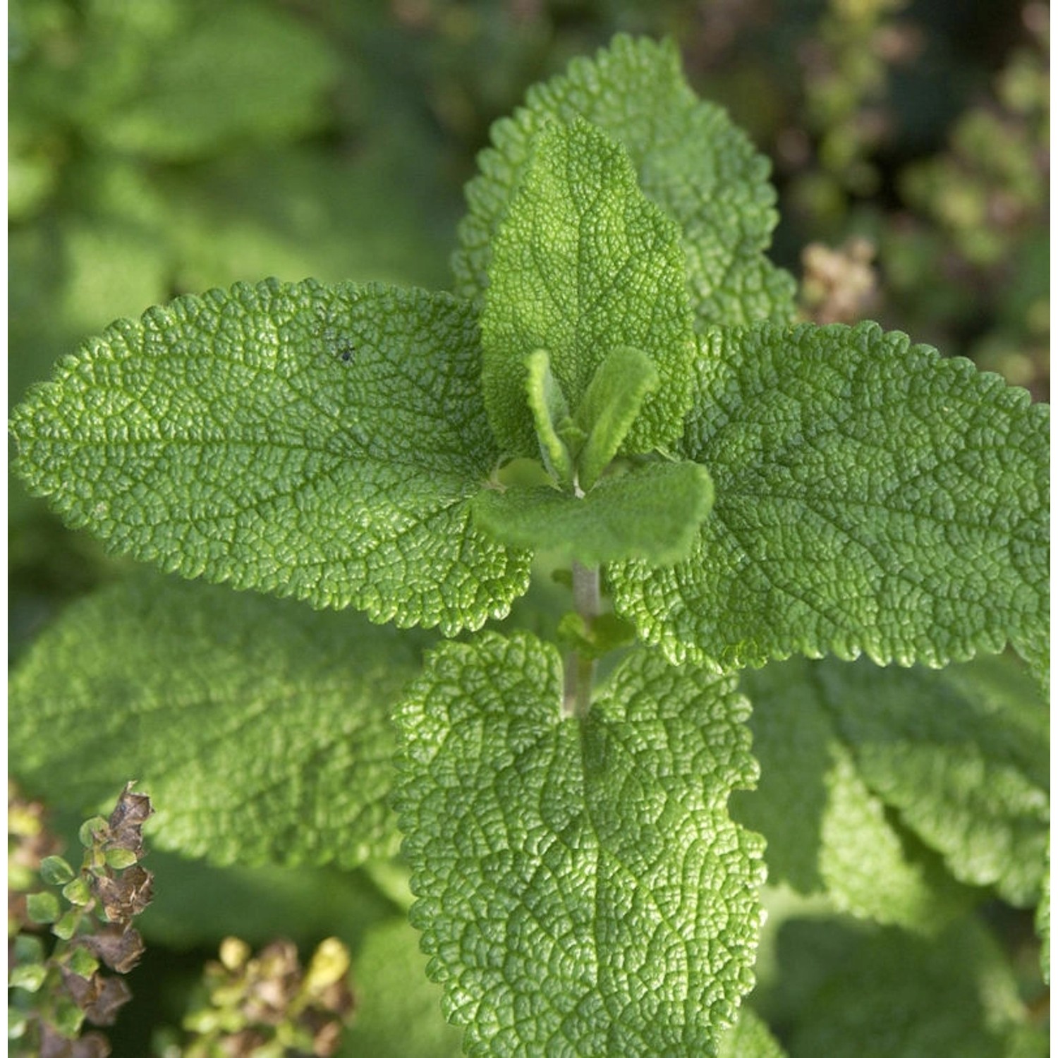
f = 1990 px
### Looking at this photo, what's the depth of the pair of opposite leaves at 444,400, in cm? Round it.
20 centimeters

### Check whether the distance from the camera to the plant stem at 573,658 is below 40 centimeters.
Yep

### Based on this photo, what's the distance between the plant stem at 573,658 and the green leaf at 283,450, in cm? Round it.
4 centimeters

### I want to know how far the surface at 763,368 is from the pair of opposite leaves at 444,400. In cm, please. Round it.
3 centimeters

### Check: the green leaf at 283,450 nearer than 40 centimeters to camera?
Yep

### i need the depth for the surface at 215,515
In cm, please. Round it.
19 centimeters

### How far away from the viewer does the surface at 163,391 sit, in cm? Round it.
19 centimeters

